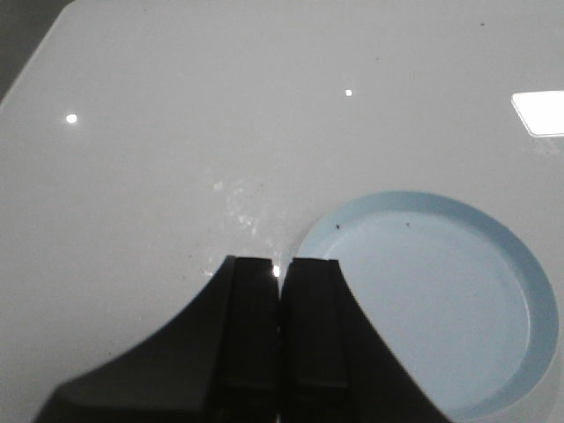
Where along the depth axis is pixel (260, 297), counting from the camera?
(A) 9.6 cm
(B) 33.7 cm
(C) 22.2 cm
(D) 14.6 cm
A
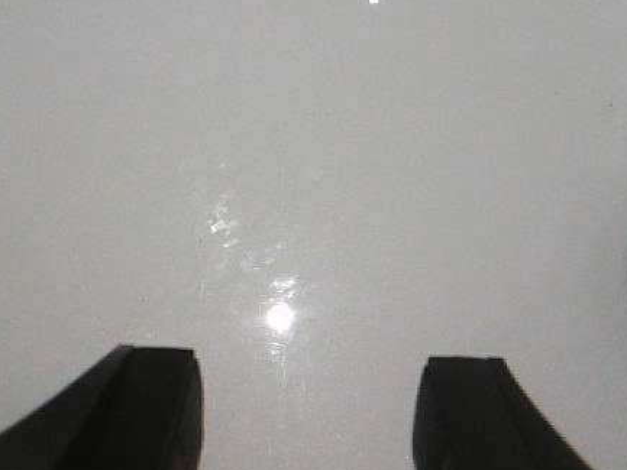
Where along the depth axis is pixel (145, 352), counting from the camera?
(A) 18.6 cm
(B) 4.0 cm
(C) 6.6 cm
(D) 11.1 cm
D
